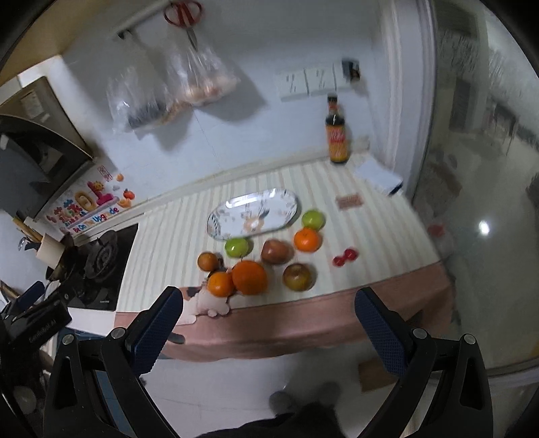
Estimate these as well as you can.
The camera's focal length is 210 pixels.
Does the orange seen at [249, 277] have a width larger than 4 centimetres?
yes
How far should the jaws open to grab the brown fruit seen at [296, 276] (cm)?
6.3 centimetres
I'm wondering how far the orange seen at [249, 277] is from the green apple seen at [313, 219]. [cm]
21.0 centimetres
